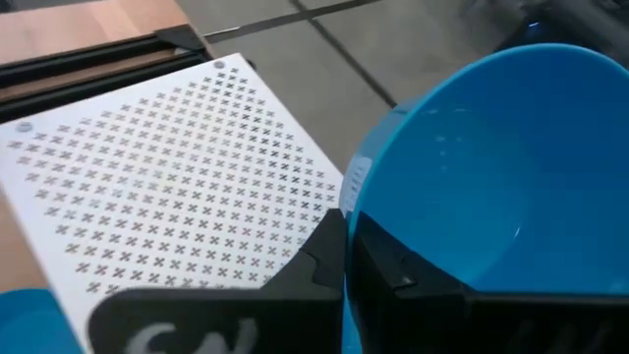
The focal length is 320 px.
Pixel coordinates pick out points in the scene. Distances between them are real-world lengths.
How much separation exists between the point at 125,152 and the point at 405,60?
1.95 m

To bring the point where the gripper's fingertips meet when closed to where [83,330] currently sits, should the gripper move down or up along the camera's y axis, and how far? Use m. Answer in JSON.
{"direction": "down", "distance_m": 0.079}

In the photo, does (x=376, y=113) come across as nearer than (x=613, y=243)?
No

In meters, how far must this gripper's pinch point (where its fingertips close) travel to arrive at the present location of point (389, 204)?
0.04

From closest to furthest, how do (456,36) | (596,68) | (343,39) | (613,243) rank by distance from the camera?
(596,68) < (613,243) < (343,39) < (456,36)

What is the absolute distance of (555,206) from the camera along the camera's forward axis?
148mm

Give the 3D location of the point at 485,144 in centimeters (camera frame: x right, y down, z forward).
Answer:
(7.7, -1.5, 14.2)

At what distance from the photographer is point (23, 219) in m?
0.22

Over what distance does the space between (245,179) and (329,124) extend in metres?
1.26

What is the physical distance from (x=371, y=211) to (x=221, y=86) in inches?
9.85

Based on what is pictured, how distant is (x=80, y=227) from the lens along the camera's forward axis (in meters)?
0.23

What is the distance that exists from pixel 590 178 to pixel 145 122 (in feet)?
1.02

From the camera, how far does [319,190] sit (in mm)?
296

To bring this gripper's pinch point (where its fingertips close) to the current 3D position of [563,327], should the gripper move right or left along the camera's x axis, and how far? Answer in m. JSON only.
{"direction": "right", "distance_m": 0.017}

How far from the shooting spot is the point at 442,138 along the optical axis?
0.442 ft

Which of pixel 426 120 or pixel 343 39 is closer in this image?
pixel 426 120

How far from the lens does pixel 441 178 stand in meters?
0.14

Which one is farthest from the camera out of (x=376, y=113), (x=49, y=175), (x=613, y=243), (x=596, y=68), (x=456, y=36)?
(x=456, y=36)

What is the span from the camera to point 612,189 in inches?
5.33

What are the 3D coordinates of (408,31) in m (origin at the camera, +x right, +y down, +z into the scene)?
(0.625, -0.967, 2.096)

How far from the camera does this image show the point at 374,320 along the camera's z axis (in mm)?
73

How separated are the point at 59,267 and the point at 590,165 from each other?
31.0 centimetres

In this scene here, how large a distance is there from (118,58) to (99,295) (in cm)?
39.8

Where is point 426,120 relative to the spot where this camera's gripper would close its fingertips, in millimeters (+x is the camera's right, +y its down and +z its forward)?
(35, -42, 19)

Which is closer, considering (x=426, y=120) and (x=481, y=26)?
(x=426, y=120)

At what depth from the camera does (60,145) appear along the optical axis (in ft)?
0.82

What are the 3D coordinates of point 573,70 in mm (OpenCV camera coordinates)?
(93, -38, 112)
